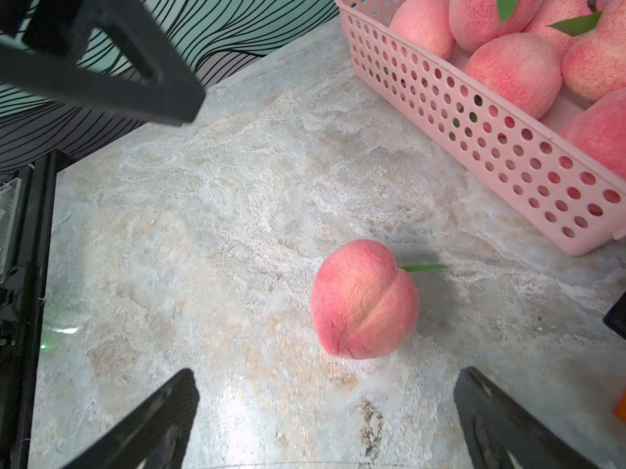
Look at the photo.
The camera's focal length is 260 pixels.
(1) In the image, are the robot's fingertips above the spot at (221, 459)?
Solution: yes
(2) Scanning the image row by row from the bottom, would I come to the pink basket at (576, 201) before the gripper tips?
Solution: no
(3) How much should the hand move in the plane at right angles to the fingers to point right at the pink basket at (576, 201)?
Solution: right 167 millimetres, up 28 millimetres
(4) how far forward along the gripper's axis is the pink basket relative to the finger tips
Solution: 102 millimetres
